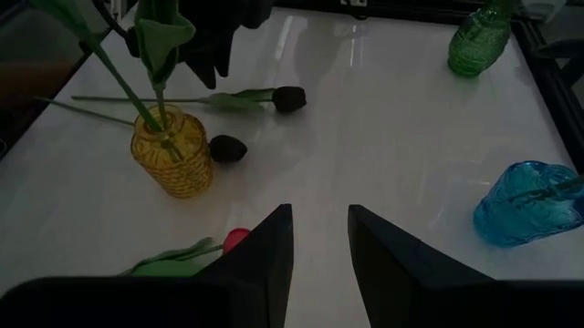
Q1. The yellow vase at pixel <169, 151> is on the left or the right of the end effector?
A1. left

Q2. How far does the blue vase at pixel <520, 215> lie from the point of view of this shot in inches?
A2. 10.6

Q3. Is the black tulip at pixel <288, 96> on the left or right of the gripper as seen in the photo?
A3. left

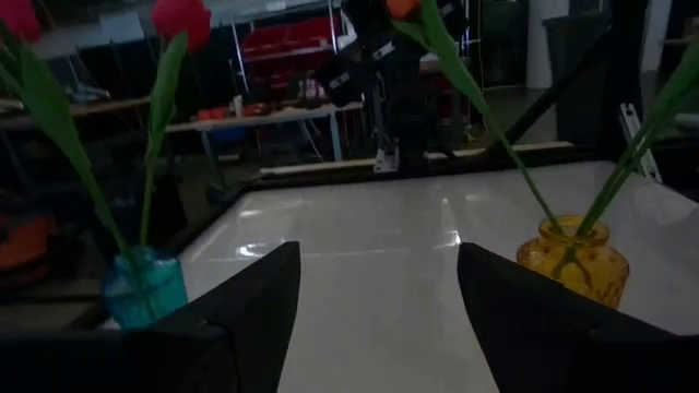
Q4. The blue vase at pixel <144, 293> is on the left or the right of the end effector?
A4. left

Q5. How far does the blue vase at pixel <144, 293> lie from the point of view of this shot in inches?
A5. 12.3

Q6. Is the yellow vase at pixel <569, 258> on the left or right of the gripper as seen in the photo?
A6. right

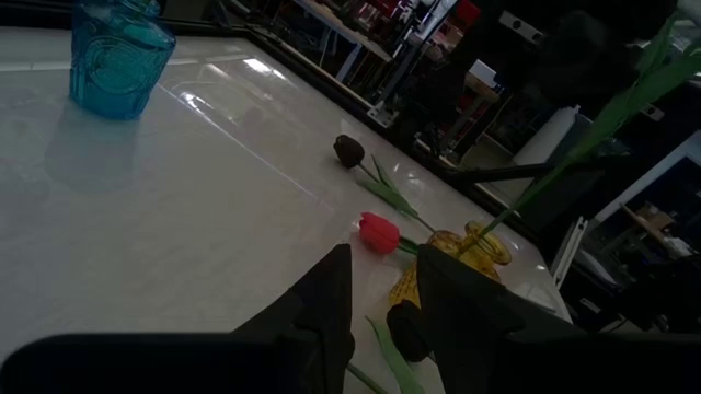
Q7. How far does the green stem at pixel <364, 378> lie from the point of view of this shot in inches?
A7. 9.6

